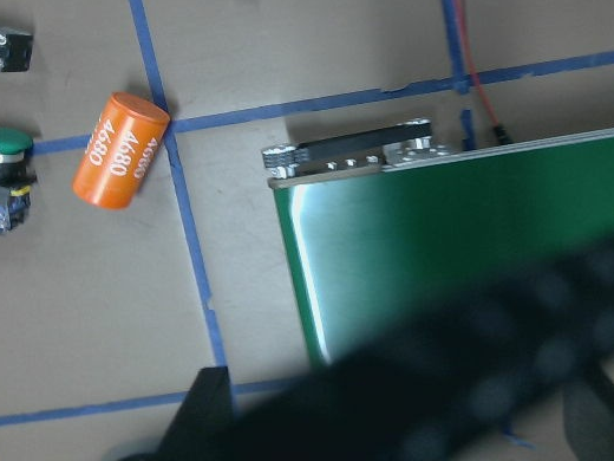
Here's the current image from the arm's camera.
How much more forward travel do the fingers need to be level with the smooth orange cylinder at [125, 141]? 255 millimetres along the approach axis.
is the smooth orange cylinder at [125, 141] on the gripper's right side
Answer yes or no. no
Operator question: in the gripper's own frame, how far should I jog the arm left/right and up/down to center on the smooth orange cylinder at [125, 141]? Go 182 millimetres left and 57 millimetres up.
